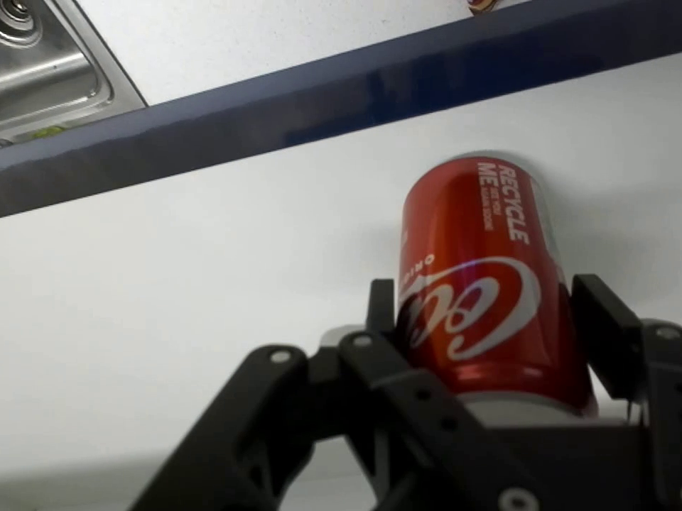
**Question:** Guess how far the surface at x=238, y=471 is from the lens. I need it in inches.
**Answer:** around 3.4 in

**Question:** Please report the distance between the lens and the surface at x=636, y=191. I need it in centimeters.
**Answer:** around 20.1 cm

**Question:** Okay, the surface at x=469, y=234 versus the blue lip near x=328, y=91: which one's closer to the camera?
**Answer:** the surface at x=469, y=234

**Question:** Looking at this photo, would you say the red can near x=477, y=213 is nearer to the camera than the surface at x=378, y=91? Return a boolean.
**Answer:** true

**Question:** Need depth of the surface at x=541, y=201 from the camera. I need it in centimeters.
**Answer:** around 18.8 cm

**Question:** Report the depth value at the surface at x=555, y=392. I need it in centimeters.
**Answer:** around 12.2 cm

